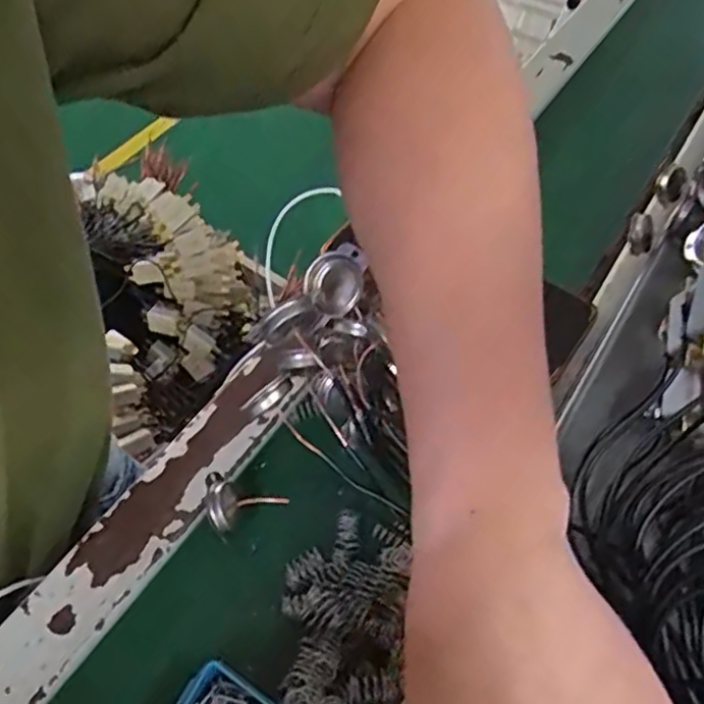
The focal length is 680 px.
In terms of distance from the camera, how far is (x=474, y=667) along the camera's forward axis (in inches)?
7.67

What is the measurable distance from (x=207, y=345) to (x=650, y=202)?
50.6 cm

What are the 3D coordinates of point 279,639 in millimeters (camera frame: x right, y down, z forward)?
(-36, 144, 332)

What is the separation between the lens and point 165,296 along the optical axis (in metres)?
0.804

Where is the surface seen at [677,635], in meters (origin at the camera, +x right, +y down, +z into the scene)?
(0.122, 0.106, 0.253)

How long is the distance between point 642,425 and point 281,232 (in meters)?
0.659

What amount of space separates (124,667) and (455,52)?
0.327 metres

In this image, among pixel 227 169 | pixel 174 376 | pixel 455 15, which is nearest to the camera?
pixel 455 15

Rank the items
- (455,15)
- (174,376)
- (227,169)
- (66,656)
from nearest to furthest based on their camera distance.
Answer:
(455,15)
(66,656)
(174,376)
(227,169)

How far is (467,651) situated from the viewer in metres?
0.198

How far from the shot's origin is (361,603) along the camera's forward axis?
303mm

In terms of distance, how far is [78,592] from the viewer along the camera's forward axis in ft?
0.995

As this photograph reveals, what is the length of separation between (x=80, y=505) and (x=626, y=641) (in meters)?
0.275

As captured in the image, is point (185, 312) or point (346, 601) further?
point (185, 312)

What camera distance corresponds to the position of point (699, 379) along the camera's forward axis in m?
0.338

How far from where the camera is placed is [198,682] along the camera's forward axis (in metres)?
0.270

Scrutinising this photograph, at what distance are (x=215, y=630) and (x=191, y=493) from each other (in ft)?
0.238

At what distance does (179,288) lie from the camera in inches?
32.27

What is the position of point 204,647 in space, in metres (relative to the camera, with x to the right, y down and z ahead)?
(-0.076, 0.151, 0.339)

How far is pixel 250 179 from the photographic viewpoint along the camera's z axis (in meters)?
0.890

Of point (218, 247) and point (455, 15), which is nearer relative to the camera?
point (455, 15)

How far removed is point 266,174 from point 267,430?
58.1cm

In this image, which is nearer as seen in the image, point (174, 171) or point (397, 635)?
point (397, 635)
